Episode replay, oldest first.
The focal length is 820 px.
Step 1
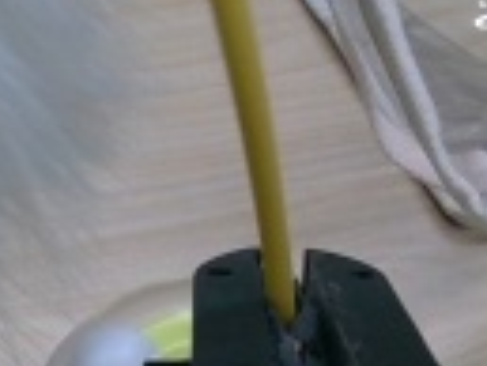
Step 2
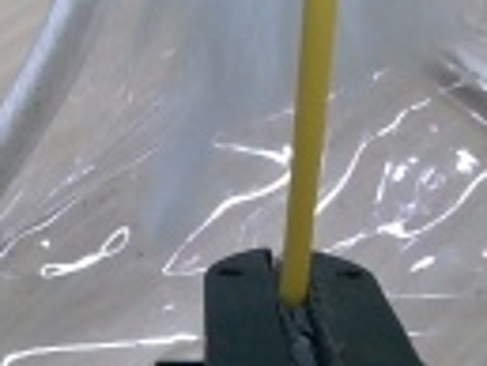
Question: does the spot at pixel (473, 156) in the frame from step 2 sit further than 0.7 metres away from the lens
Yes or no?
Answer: No.

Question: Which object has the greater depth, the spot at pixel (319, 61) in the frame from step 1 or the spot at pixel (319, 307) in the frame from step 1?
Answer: The spot at pixel (319, 61) in the frame from step 1.

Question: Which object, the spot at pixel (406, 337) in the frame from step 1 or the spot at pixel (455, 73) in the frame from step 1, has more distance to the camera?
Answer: The spot at pixel (455, 73) in the frame from step 1.

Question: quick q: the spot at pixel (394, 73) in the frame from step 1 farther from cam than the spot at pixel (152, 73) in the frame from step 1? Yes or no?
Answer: No.

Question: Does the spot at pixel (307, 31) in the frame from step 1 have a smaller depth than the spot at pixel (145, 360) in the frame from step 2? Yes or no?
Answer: No.

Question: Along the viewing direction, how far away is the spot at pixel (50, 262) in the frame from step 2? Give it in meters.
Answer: Approximately 0.291 metres.

